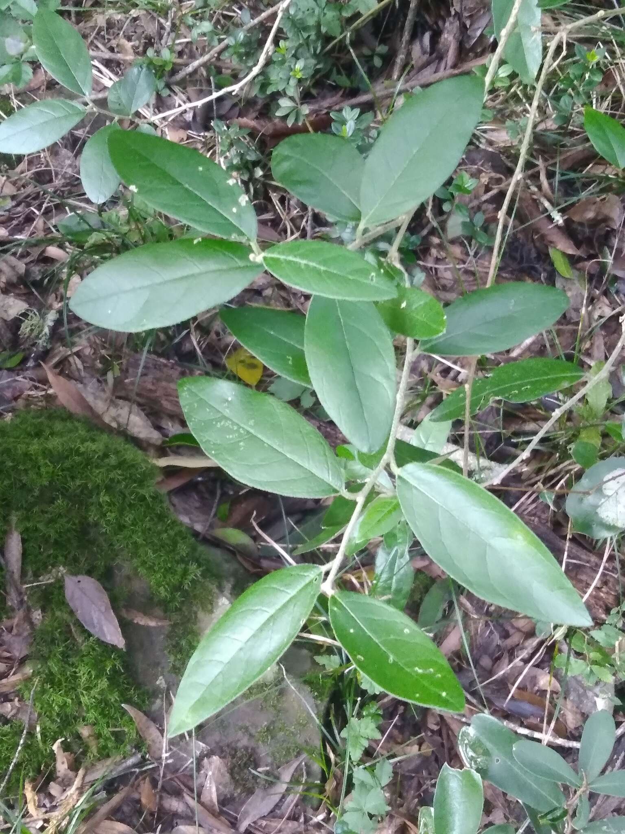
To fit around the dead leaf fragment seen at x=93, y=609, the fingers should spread two centimetres.
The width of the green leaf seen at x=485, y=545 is three centimetres.
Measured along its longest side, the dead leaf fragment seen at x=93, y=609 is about five centimetres.
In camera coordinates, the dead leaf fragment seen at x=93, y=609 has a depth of forty-four centimetres.
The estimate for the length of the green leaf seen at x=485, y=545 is eight centimetres.
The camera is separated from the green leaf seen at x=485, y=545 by twenty-eight centimetres.
